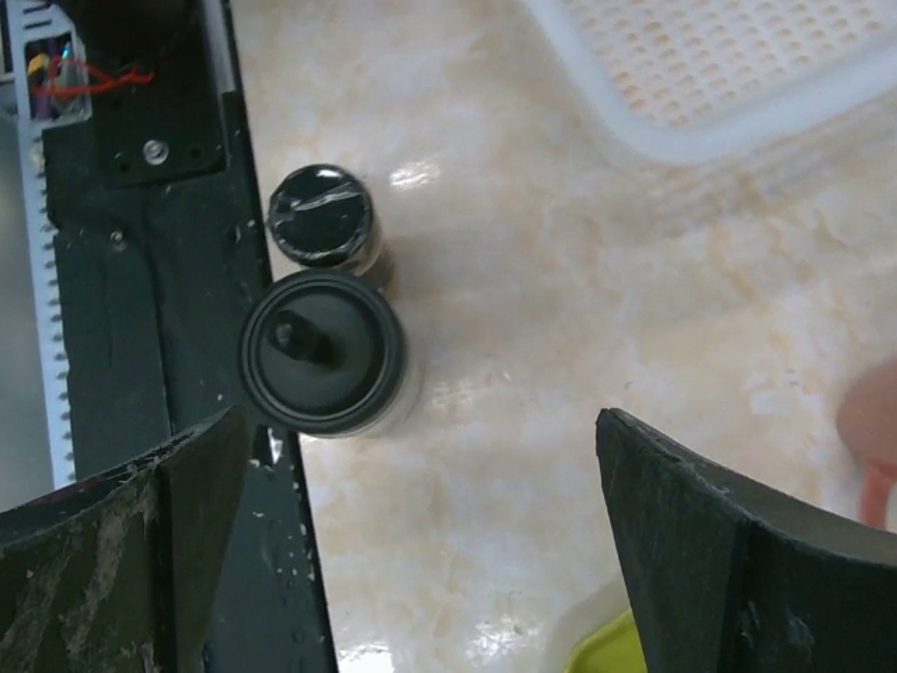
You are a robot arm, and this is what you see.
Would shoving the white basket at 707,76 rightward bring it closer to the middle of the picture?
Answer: No
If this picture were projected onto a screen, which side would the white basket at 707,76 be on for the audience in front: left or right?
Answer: Right
